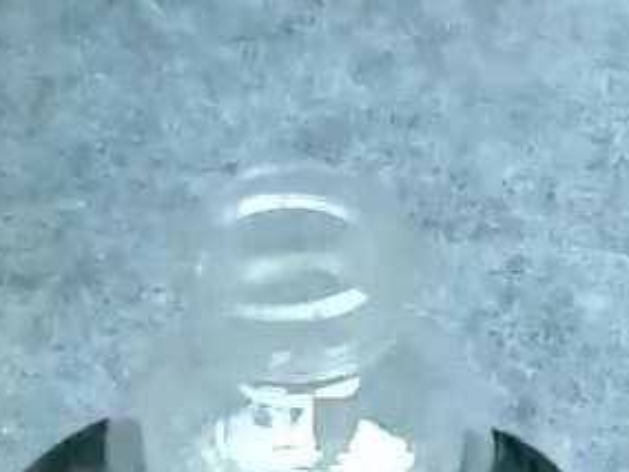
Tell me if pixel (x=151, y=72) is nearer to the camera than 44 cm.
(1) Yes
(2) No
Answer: 1
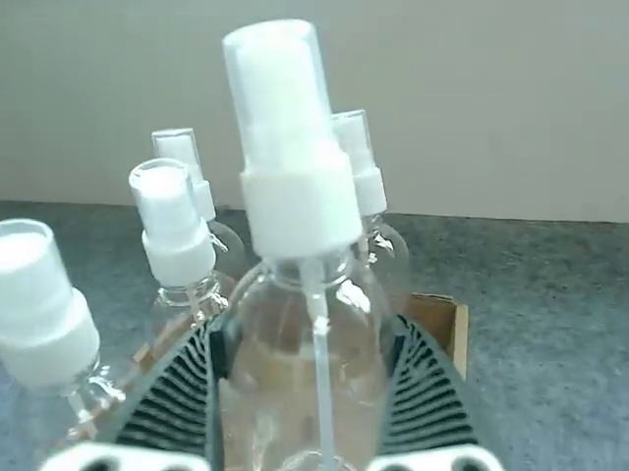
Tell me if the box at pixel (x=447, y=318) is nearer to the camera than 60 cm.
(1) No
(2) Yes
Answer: 2
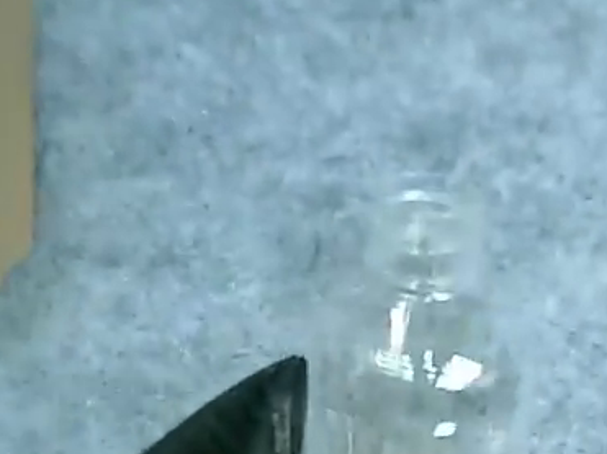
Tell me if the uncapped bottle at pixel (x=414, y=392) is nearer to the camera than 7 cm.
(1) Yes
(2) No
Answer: 2
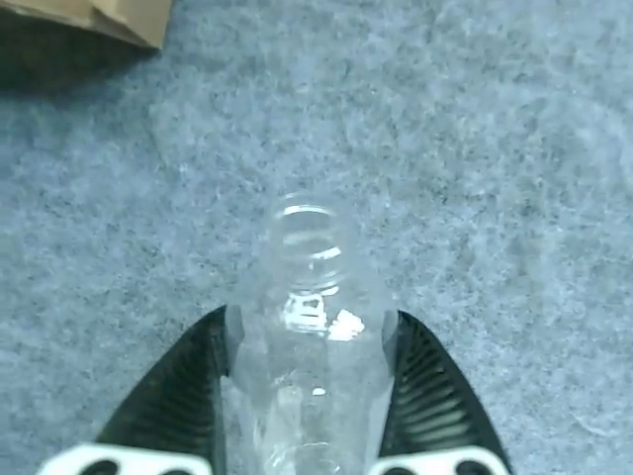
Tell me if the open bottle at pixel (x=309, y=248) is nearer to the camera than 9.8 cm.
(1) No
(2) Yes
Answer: 1
